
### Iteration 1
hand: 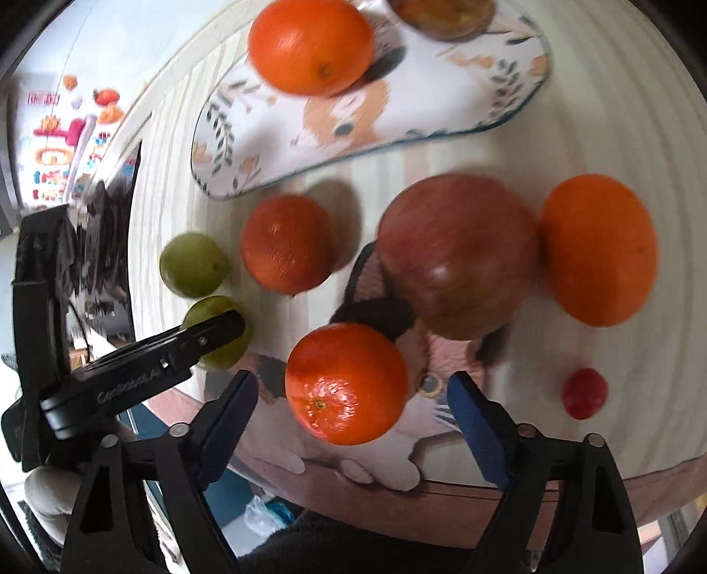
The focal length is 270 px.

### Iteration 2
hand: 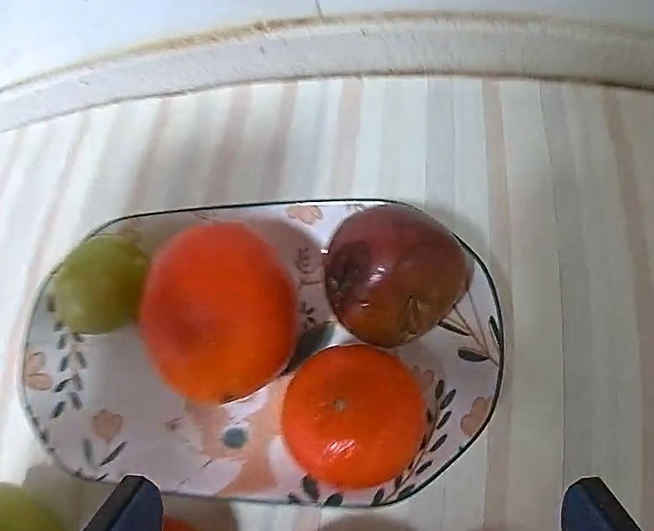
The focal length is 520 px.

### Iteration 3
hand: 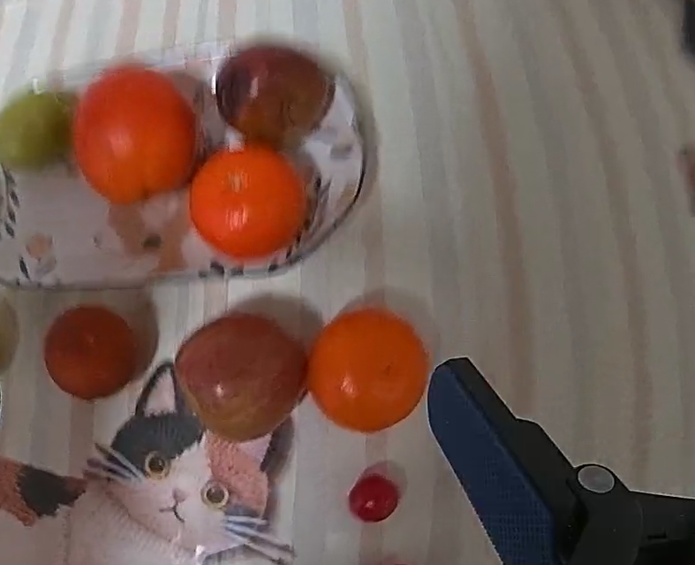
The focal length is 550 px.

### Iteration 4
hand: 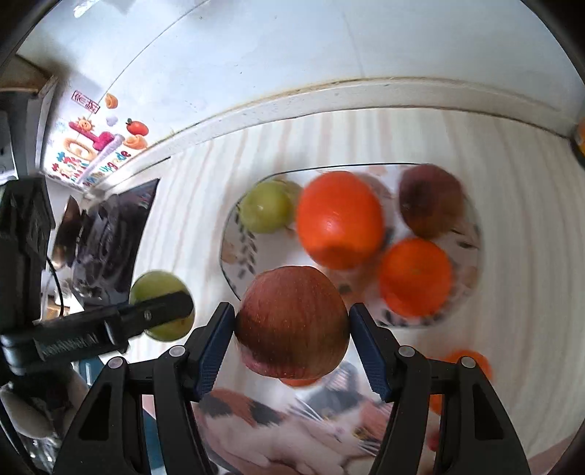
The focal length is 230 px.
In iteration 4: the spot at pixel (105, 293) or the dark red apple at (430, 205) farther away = The spot at pixel (105, 293)
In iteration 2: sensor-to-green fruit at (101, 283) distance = 26cm
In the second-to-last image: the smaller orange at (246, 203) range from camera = 27cm
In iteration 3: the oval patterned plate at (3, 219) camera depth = 32cm
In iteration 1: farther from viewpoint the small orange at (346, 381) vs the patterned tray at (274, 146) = The patterned tray
